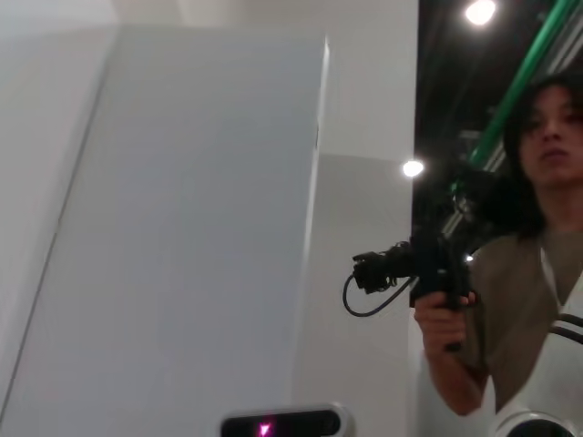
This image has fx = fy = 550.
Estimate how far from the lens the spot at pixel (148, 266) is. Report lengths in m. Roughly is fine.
It's about 0.86 meters away.

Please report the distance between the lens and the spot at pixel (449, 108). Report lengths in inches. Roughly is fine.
Approximately 159 inches.

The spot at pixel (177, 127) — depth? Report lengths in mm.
I'd say 930 millimeters.

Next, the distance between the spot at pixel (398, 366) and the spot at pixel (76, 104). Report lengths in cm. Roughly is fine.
I get 120 centimeters.

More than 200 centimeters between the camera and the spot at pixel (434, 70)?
Yes.

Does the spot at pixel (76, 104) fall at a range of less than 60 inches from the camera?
Yes.

